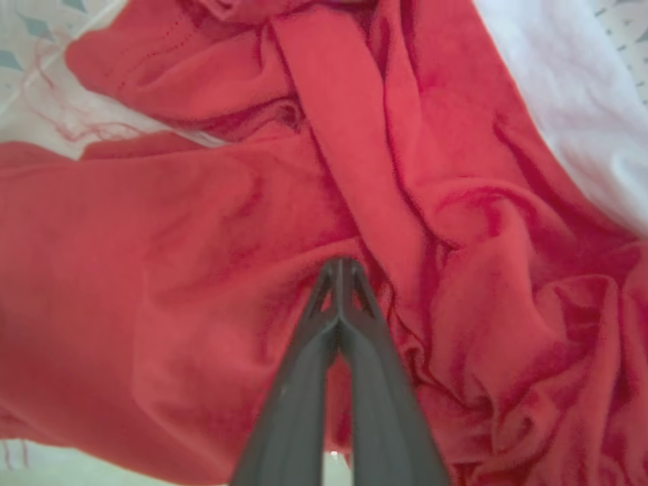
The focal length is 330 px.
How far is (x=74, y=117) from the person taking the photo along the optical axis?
0.117 meters

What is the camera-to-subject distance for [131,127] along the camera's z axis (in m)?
0.118

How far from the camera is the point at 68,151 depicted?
12.0 cm

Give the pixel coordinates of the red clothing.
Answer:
(175, 237)

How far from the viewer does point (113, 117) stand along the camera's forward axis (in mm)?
116
